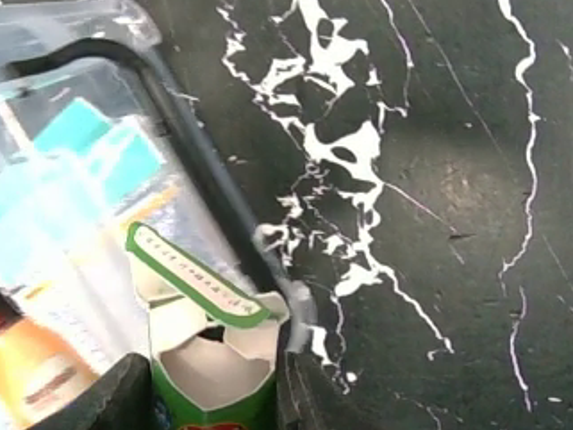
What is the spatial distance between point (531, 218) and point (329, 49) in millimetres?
92

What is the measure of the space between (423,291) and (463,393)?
4.7 centimetres

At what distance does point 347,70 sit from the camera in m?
0.251

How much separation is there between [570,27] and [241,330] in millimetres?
153

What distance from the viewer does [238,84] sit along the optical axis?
0.859ft

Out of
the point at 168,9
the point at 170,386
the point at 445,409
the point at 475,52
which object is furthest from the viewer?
the point at 445,409

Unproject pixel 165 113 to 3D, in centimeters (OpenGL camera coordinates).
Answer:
(-4.6, 3.8, -27.0)

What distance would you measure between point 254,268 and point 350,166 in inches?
2.24

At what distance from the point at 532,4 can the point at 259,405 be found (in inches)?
6.32

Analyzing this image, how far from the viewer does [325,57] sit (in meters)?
0.251

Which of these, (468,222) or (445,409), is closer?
(468,222)

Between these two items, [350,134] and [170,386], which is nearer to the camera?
[170,386]

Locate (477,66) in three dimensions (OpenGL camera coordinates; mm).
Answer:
(62, 48, -240)

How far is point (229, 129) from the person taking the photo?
268mm

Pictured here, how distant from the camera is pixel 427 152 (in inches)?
9.96

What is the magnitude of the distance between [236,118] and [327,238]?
0.057 meters

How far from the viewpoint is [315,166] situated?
0.265 metres

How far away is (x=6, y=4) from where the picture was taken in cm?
27.3

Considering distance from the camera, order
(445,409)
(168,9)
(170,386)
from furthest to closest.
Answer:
(445,409) → (168,9) → (170,386)

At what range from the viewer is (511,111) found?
241mm

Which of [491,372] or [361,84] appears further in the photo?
[491,372]

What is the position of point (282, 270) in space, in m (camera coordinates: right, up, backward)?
(-0.002, -0.023, -0.283)

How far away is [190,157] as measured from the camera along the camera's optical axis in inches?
10.81
